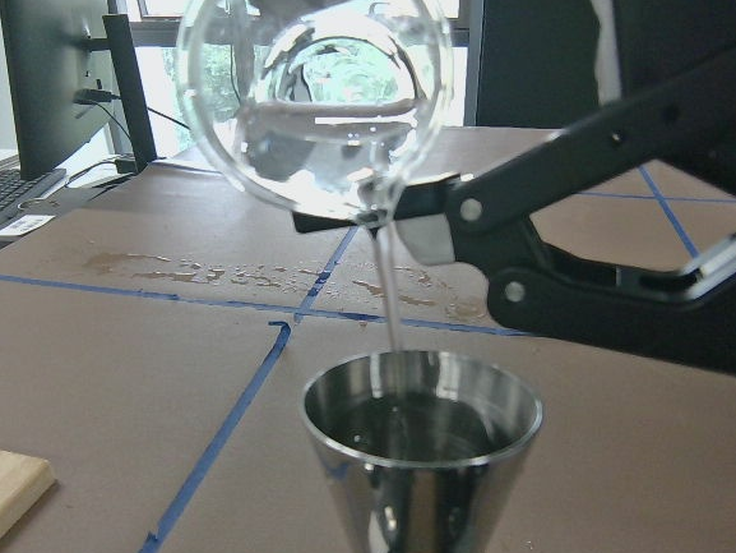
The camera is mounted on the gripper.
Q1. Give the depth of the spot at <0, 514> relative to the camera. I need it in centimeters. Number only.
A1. 33.8

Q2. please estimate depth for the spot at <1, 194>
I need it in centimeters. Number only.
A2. 114.6

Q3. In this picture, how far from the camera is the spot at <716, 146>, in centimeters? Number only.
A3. 10.5

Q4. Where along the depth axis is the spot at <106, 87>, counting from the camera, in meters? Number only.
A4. 1.086

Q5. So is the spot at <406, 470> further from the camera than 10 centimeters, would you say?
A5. yes

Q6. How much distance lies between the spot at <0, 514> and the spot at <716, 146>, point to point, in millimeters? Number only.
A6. 393

